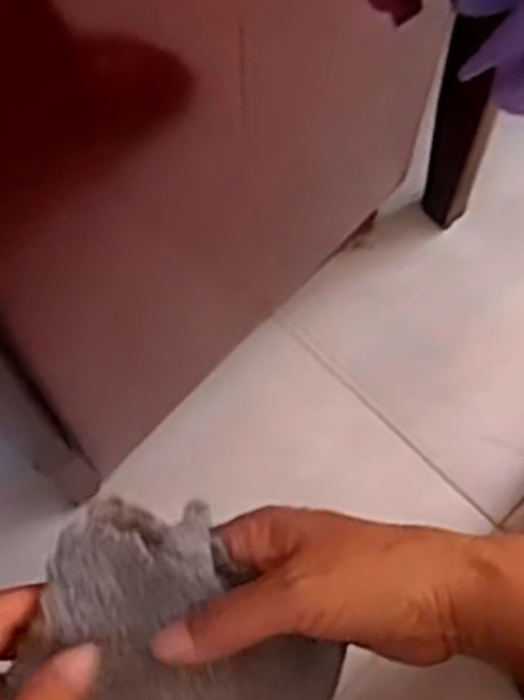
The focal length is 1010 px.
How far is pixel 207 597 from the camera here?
38.6 centimetres

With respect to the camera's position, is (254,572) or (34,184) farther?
(34,184)

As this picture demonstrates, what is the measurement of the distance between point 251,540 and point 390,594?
0.06 metres

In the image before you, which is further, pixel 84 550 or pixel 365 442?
pixel 365 442

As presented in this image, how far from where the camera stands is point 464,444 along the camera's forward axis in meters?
0.81

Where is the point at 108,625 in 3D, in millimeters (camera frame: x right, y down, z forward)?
(-60, 107, 385)

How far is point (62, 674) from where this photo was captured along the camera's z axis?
0.37 metres

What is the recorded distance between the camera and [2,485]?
0.79 m

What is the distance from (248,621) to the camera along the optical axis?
0.37 meters

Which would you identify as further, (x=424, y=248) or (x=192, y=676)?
(x=424, y=248)

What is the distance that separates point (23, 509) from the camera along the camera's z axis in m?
0.78

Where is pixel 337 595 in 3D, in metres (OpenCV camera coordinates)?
(0.028, 0.090, 0.362)

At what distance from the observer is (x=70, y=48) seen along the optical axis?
2.724ft

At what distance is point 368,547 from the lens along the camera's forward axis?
364mm

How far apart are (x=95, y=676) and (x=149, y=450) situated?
429 millimetres

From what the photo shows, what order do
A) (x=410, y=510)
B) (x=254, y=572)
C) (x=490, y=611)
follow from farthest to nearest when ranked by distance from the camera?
(x=410, y=510) > (x=254, y=572) > (x=490, y=611)

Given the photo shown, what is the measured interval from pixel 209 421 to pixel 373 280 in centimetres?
18.4

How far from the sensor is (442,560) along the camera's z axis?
36.0cm

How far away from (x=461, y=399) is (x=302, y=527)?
18.51 inches

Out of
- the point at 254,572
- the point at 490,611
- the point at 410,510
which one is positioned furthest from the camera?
the point at 410,510

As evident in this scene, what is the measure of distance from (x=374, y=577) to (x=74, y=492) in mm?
472

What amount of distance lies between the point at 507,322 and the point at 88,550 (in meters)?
0.55

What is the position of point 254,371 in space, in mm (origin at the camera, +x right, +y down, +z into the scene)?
(-6, 18, 815)
